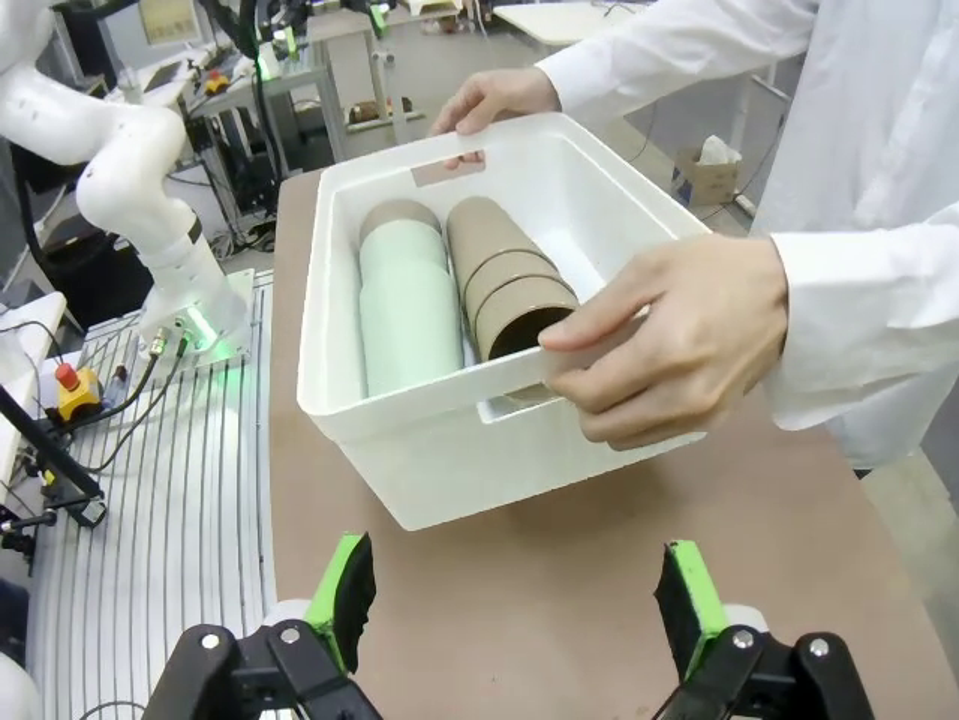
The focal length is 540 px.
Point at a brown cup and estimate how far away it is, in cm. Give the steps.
Pixel: (391, 210)
Opposite edges: (361, 223), (434, 215)
Size in pixels = √((434 − 361)² + (223 − 215)²) = 73 px
Physical size ≈ 7.4 cm
Distance from the camera = focal length × physical size ÷ size in pixels = 540 × 7.4 ÷ 73 = 54.7 cm
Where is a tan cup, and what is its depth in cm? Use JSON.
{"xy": [481, 231], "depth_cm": 46.0}
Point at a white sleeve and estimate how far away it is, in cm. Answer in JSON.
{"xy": [678, 44], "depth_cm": 45.8}
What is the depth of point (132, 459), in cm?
73.4
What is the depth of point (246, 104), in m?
1.89
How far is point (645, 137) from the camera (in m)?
2.81
